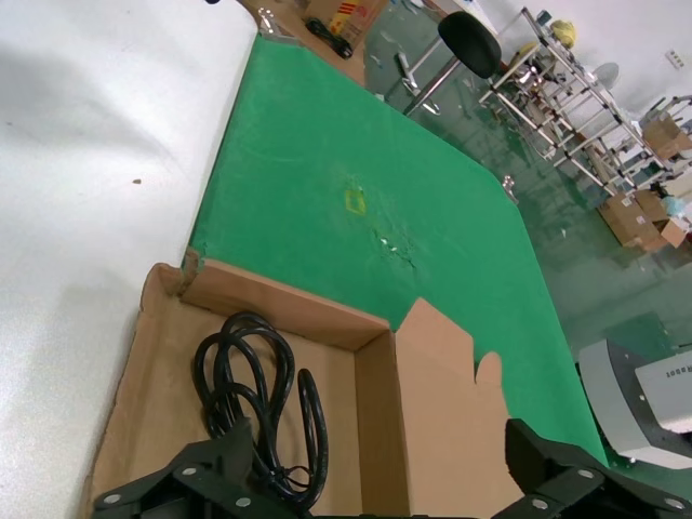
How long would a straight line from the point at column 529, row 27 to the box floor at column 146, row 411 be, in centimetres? 492.4 cm
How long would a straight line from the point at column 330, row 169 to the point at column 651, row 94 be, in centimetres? 538.2 cm
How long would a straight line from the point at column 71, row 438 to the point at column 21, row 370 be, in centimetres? 5.2 cm
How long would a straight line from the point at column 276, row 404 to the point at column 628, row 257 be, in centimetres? 488.9 cm
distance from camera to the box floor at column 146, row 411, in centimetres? 27.2 cm
